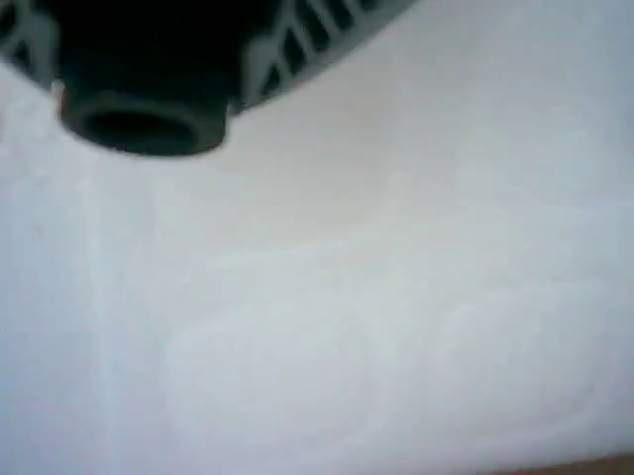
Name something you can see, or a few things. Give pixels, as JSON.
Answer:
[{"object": "black sleeve", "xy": [135, 113]}]

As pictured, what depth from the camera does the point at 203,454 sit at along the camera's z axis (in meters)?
0.175
